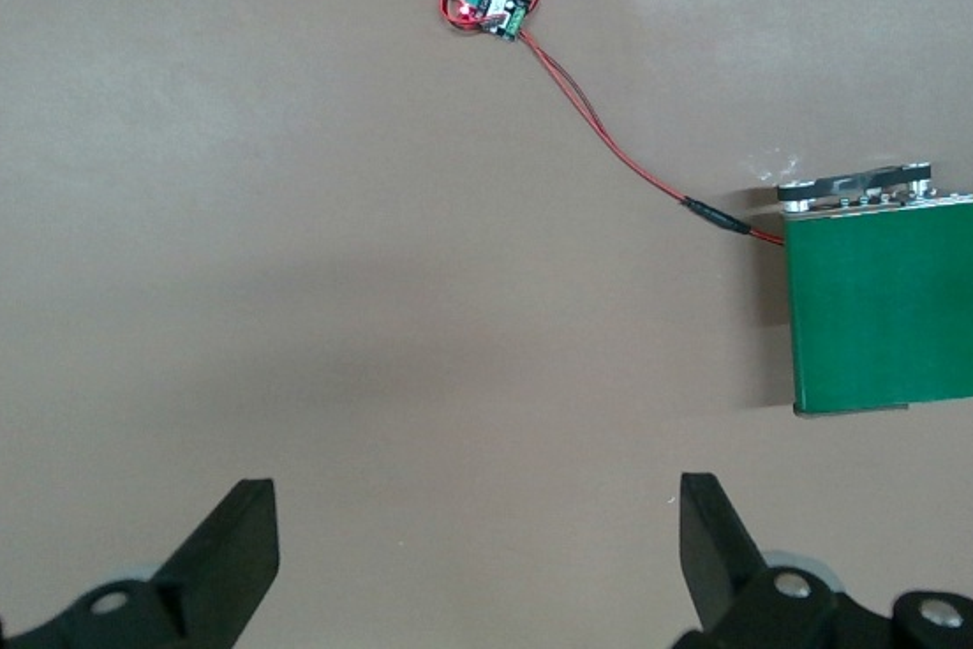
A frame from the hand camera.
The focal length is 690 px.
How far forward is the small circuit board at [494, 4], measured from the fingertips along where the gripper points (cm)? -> roughly 39.2 cm
